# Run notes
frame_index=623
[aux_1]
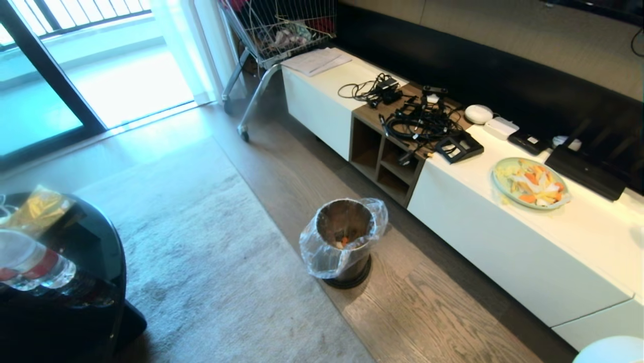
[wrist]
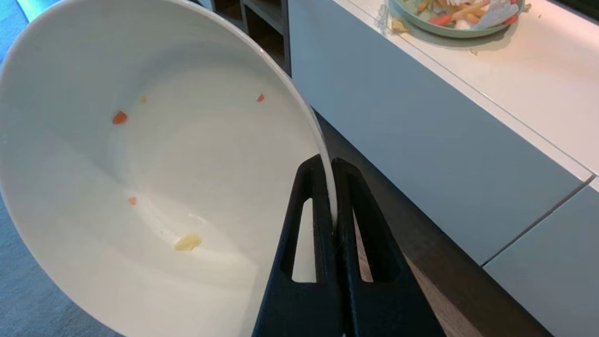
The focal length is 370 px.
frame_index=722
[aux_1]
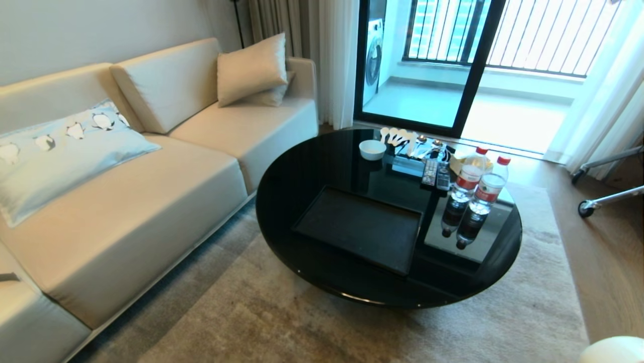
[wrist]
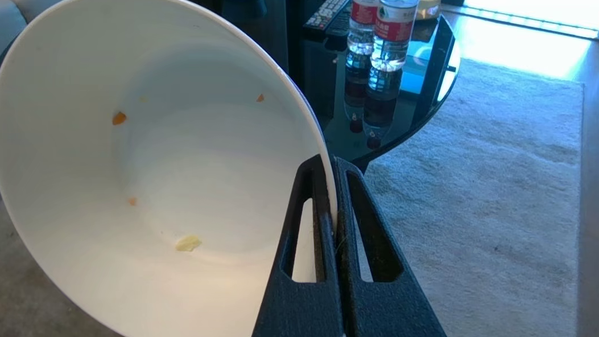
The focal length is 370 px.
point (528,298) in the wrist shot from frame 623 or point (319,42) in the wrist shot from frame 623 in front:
point (528,298) in the wrist shot from frame 623
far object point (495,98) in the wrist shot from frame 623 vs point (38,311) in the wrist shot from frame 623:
point (38,311) in the wrist shot from frame 623
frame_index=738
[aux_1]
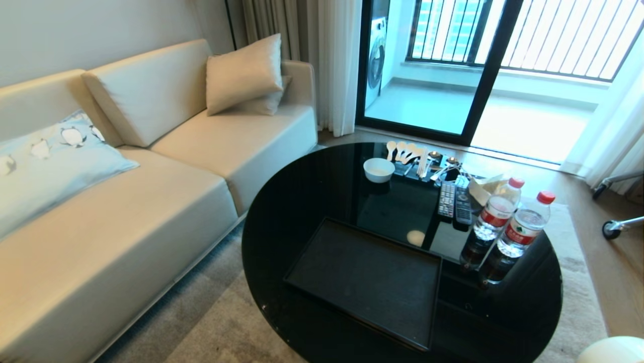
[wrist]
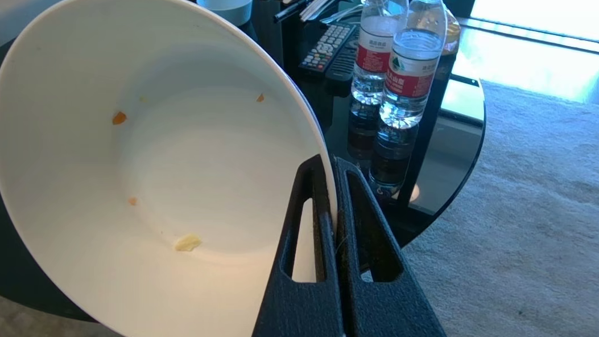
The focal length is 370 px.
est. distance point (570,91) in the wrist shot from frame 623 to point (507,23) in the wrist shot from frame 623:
5.0 inches
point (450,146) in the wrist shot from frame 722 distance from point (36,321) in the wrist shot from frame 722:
47.7 inches
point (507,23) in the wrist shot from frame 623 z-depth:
20.3 inches
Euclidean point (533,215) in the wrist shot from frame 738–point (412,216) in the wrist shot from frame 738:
29.1 inches
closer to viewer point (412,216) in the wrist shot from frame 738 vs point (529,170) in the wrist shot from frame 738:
point (412,216) in the wrist shot from frame 738
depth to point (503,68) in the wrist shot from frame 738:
58.6 inches
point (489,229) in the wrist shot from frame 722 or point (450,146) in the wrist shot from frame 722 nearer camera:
point (489,229) in the wrist shot from frame 722
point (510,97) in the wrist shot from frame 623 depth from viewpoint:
18.9 inches
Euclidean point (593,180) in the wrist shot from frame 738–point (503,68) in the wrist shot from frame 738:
23.9 inches
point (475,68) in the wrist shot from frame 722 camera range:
59.2 inches
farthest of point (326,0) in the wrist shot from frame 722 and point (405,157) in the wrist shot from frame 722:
point (405,157) in the wrist shot from frame 722
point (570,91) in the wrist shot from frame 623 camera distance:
19.0 inches
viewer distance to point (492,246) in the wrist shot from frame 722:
37.0 inches
